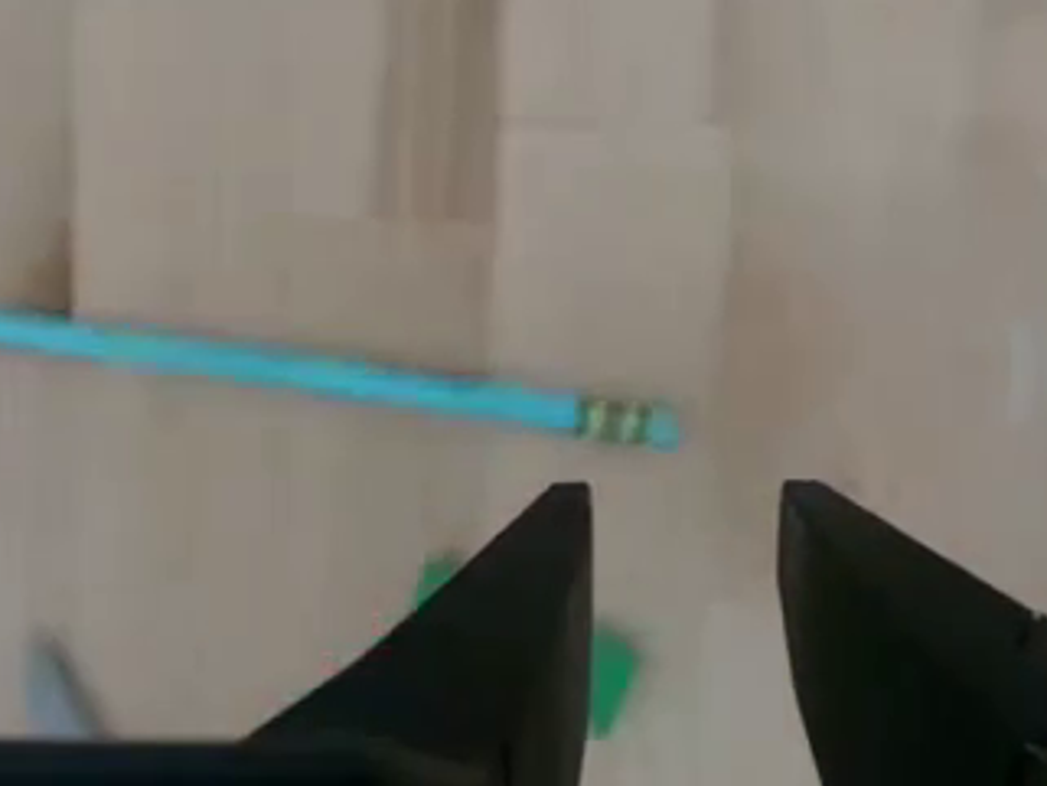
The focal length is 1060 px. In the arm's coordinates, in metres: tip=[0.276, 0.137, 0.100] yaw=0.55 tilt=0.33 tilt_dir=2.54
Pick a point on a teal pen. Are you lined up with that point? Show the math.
Teal pen: at (627, 422)
Spot straight below the gripper: (702, 393)
Offset right in the image ≈ -0.014 m
Offset up in the image ≈ -0.006 m
Image right, in the arm's axes = (cos(yaw), sin(yaw)) = (cos(0.55), sin(0.55)) = (0.853, 0.523)
Image up, in the arm's axes = (-sin(yaw), cos(yaw)) = (-0.523, 0.853)
Move = offset right × image right + offset up × image up = -0.014 × (0.853, 0.523) + (-0.006) × (-0.523, 0.853) = (-0.009, -0.012) m
Goal = tip + move = (0.276, 0.137) + (-0.009, -0.012) = (0.267, 0.125) m
Distance to move = √((-0.009)² + (-0.012)²) = 0.015 m
Lined up (within 0.02 m)? 0.015 < 0.02, so yes
